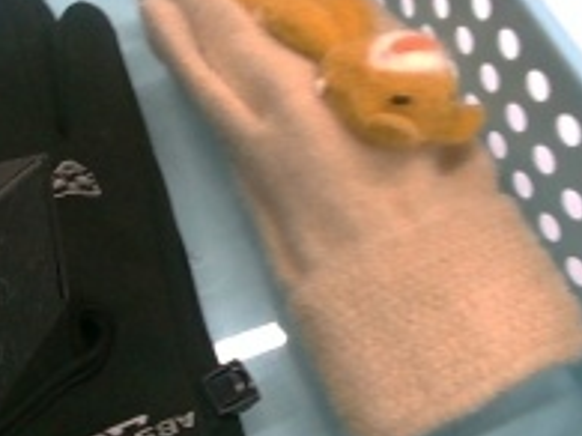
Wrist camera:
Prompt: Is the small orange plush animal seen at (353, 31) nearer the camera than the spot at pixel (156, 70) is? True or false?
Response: true

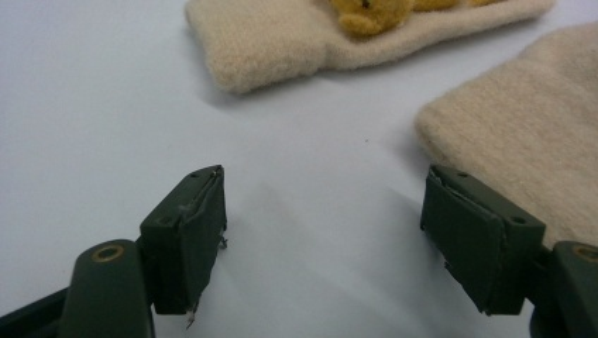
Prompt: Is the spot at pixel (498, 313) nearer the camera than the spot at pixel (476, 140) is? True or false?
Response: true

